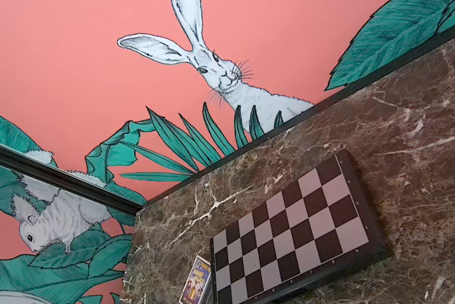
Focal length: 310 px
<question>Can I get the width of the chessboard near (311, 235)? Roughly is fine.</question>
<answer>143 mm.</answer>
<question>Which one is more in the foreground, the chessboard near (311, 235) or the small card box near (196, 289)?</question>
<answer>The chessboard.</answer>
